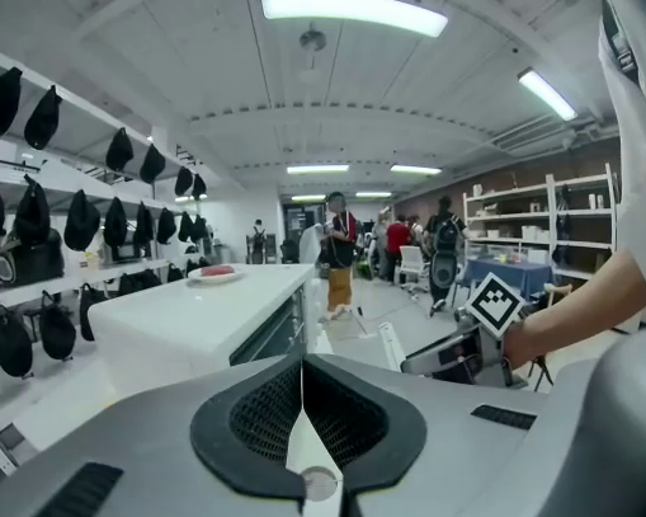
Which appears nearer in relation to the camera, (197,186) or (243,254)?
(197,186)

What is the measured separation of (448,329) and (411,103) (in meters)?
3.025

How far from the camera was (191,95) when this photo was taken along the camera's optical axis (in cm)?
154.5

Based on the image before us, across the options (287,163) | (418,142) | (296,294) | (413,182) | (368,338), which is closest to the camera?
(296,294)

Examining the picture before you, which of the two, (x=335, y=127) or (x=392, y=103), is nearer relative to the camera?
(x=392, y=103)

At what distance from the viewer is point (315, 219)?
5399mm

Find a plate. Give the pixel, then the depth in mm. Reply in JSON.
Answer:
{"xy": [215, 280], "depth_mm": 296}

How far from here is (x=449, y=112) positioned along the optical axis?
7.428 feet

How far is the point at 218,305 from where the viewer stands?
20.9 cm

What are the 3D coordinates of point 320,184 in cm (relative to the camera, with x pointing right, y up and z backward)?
(-4.3, 202.1, -509.6)

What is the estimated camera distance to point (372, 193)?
5.003 meters

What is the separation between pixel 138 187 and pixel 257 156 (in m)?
3.003

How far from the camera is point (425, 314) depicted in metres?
2.671

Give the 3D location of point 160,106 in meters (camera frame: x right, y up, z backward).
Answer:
(-1.777, 1.768, -1.370)

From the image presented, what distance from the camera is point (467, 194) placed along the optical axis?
13.263 feet

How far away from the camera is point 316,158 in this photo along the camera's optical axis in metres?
3.969

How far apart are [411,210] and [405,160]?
1.441 meters

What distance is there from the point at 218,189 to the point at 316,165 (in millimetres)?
2997
